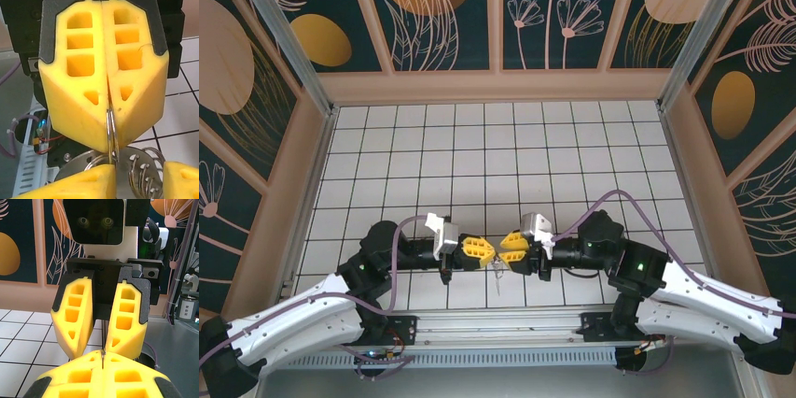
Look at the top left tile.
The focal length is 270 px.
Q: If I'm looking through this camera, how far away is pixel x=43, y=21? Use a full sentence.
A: The distance from the camera to pixel x=43, y=21 comes out to 0.112 metres.
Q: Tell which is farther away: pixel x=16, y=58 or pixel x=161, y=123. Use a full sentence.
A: Seen from the camera, of pixel x=16, y=58 and pixel x=161, y=123 the further one is pixel x=16, y=58.
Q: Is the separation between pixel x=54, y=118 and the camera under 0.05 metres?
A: No.
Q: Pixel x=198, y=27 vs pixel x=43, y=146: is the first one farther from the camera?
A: Yes.
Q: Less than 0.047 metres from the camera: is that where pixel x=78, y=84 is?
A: No.
